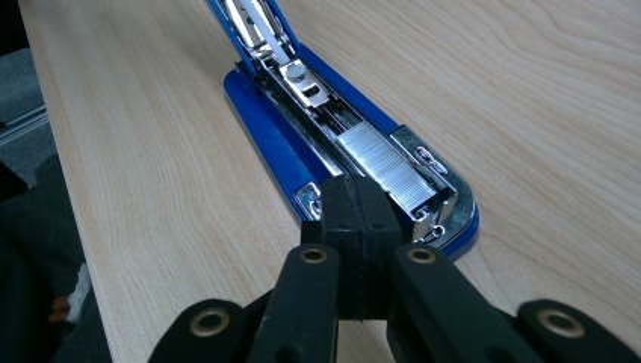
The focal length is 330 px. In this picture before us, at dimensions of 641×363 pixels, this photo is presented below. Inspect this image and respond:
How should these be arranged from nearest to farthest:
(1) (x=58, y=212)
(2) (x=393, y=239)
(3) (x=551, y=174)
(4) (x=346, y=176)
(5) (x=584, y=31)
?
(2) (x=393, y=239)
(4) (x=346, y=176)
(3) (x=551, y=174)
(5) (x=584, y=31)
(1) (x=58, y=212)

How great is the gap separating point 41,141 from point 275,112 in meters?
1.30

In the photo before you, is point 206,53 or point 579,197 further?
point 206,53

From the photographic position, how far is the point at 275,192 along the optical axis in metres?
0.14

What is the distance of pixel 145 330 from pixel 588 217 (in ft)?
0.55

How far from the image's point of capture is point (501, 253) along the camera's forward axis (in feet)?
0.38

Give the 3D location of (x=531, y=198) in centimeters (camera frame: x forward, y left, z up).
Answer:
(12.6, -8.2, -0.7)

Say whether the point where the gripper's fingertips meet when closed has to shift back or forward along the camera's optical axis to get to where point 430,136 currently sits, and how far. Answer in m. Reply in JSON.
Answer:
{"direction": "forward", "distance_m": 0.034}

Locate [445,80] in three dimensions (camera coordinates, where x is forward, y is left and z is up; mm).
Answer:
(162, -62, 50)

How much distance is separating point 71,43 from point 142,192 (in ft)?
0.49

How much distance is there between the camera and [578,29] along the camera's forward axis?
0.17m

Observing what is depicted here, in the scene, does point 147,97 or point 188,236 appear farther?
point 147,97

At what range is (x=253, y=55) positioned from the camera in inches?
5.63

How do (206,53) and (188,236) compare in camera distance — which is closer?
(188,236)

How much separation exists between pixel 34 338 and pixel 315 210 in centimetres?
18.7

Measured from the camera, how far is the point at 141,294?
12.6 centimetres

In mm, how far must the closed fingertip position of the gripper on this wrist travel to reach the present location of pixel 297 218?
30

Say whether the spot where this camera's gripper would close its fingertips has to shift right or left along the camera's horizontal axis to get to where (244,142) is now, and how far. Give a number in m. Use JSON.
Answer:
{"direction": "left", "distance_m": 0.045}

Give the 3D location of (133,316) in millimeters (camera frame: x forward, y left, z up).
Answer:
(122, 70, -51)

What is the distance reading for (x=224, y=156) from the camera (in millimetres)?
155

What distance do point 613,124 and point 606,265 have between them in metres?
0.07

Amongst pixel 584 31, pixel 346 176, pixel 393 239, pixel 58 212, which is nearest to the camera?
pixel 393 239

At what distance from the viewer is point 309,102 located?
126 mm

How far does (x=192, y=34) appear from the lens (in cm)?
20.8

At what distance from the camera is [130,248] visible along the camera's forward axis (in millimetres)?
137

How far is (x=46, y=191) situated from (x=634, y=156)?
0.36 m

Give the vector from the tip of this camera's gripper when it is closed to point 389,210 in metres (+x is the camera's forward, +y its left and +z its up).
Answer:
(-0.036, -0.007, 0.000)
